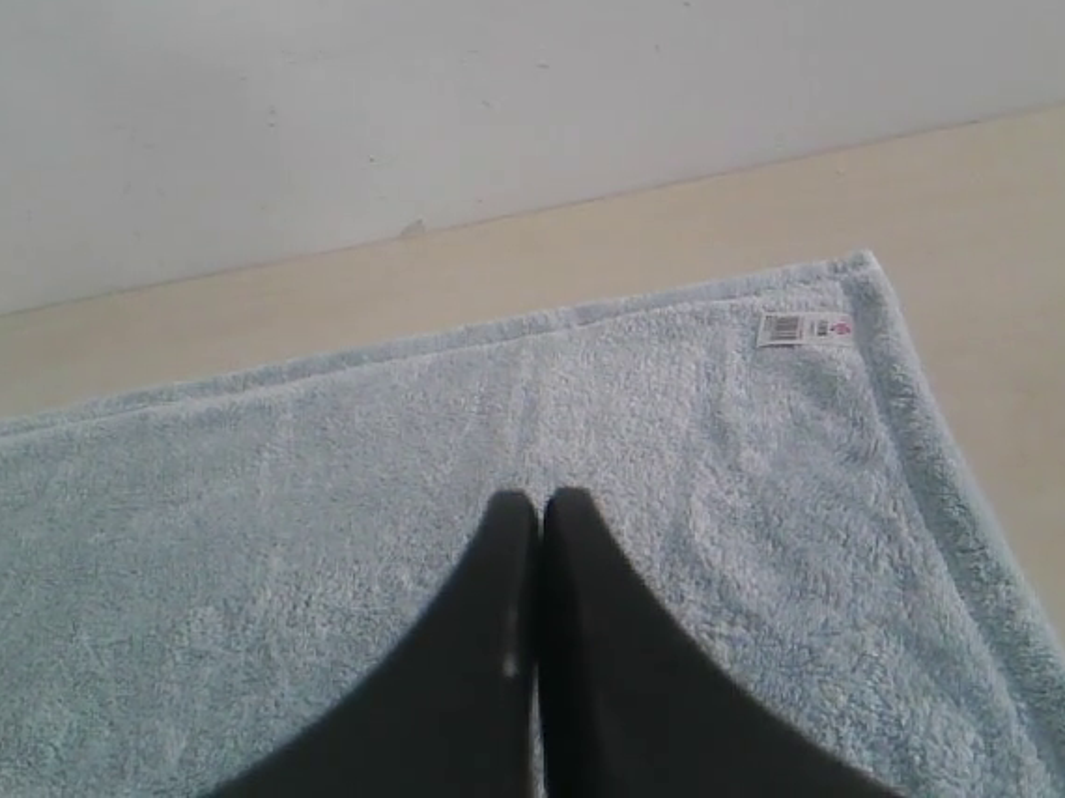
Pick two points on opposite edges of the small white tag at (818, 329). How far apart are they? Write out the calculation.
True size ≈ 4.6 cm
Opposite edges: (759, 329), (852, 329)
Size in the image = 852 - 759 = 93 px
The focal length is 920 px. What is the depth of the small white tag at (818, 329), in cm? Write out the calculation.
Depth = focal length · true size / size in the image = 920 · 4.6 / 93 = 45.5 cm
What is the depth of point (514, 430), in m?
0.470
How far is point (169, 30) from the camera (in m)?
0.657
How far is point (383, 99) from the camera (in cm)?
67.1
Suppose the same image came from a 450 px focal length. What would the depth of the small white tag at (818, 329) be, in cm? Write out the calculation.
Depth = focal length · true size / size in the image = 450 · 4.6 / 93 = 22.3 cm
